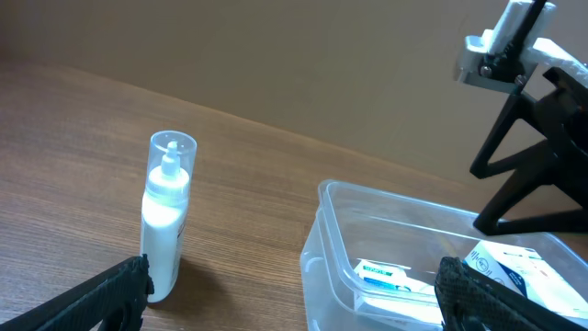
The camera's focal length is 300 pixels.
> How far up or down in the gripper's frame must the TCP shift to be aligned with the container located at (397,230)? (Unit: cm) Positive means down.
+14.5
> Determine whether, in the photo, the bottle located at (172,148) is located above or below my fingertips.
Above.
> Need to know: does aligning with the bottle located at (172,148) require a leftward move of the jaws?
Yes.
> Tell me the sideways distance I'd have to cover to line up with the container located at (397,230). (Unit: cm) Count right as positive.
+11.8
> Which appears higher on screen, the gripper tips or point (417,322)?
The gripper tips.
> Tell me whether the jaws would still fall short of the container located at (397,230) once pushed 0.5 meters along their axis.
No.
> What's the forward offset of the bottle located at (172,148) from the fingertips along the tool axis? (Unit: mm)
114
